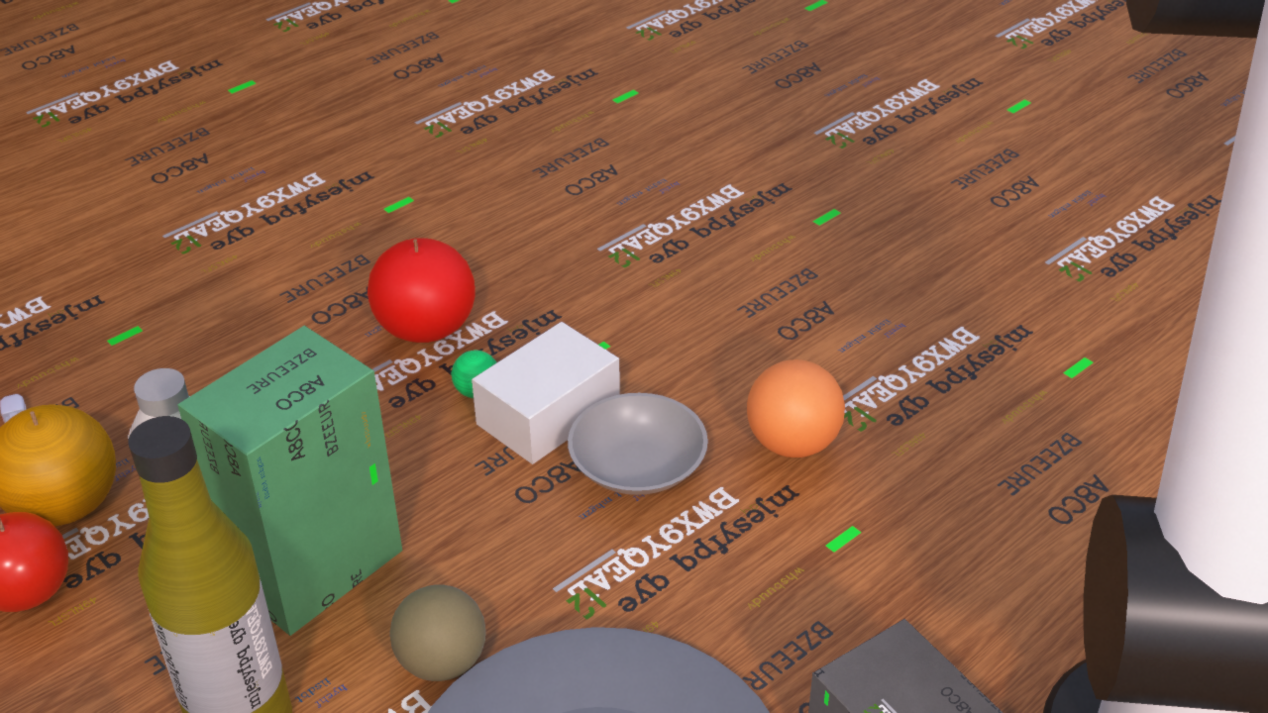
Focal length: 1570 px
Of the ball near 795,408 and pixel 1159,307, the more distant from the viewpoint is pixel 1159,307.
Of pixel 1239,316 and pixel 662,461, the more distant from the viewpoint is pixel 662,461.
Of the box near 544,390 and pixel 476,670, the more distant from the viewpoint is the box near 544,390.
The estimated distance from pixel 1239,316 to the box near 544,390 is 509 millimetres.
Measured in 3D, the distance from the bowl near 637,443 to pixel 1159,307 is 426 millimetres.
